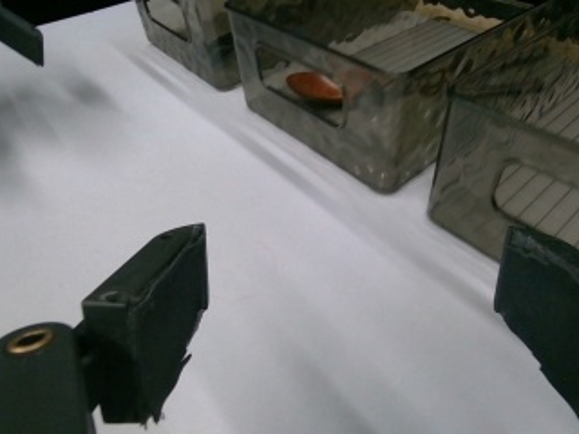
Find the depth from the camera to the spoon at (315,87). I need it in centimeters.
29 cm, roughly.
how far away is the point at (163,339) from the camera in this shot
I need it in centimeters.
Approximately 7 cm.
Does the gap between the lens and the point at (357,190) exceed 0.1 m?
yes
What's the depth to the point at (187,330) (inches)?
3 in.
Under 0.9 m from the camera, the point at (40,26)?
yes
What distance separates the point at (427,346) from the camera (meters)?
Looks like 0.16 m.
